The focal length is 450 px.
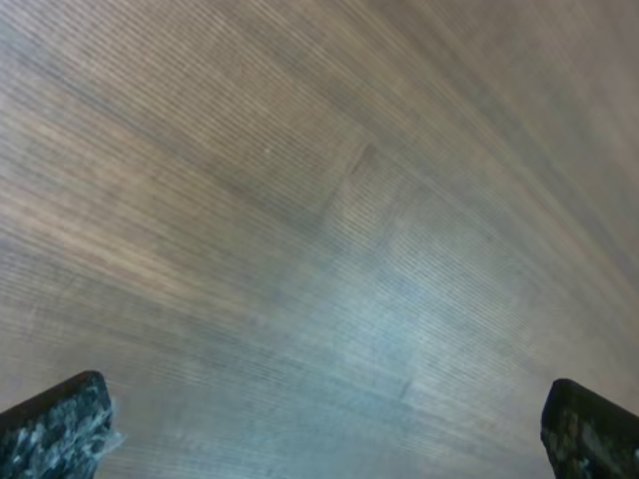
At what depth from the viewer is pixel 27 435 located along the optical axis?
7.1 cm

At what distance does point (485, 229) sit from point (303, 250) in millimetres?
113

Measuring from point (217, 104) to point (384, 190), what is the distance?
0.281 feet

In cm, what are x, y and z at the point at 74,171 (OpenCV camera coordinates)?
(-8.1, -2.2, 15.0)

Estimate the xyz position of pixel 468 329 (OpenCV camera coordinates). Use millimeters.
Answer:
(88, 53, 263)

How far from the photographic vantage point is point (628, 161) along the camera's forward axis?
304 millimetres

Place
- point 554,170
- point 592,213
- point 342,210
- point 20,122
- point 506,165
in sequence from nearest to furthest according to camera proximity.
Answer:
point 20,122 < point 342,210 < point 506,165 < point 554,170 < point 592,213

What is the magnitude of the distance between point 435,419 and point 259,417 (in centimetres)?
11.8

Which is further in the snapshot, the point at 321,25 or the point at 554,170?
the point at 554,170

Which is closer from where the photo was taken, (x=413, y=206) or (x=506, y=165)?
(x=413, y=206)

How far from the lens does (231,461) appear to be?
0.206 m

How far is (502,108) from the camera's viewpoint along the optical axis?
23.5cm

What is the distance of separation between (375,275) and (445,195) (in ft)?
0.183

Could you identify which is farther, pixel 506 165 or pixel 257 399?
pixel 506 165

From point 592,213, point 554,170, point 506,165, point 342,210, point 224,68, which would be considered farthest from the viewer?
point 592,213

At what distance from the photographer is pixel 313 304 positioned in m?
0.207

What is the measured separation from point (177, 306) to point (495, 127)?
0.596 ft

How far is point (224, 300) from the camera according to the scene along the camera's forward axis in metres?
0.186

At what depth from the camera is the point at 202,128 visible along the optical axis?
6.54 inches

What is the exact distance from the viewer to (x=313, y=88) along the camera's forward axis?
0.183 metres

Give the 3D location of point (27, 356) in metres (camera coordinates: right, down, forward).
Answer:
(-0.100, 0.040, 0.156)

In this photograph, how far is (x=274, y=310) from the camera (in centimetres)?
19.8

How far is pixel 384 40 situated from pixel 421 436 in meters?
0.218
